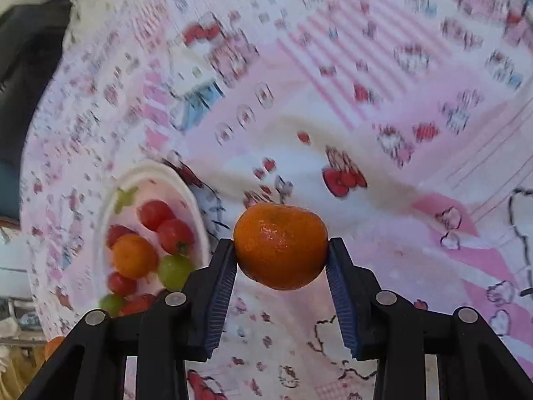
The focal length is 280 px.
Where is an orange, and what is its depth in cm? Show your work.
Position in the image: (281, 242)
Edges: (234, 241), (326, 253)
Apparent span = √((326 - 234)² + (253 - 241)²) = 93 px
True span ≈ 3.8 cm
Distance = focal length · true span / apparent span = 280 · 3.8 / 93 = 11.4 cm
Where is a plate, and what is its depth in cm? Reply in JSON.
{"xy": [151, 179], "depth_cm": 25.5}
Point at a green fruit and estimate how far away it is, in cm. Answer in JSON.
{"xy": [174, 267], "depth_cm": 20.8}
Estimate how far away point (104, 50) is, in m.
0.43
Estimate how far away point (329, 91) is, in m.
0.17
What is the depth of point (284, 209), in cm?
11.6
